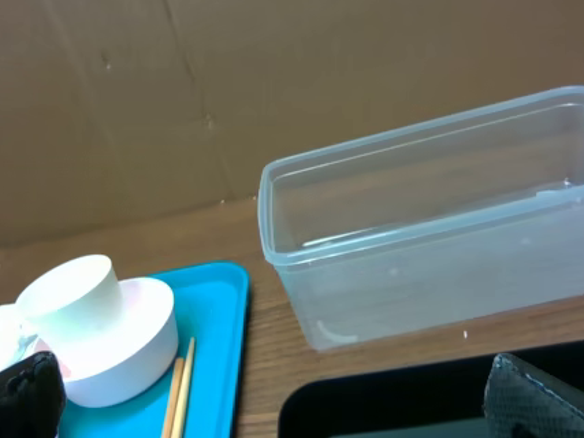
If you stood in front of the camera looking at it, would the white cup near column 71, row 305 be on your right?
(A) yes
(B) no
-> A
Which way should the white cup be pushed to move it toward the nearest side edge of the photo, right or left?
(A) left
(B) right
-> A
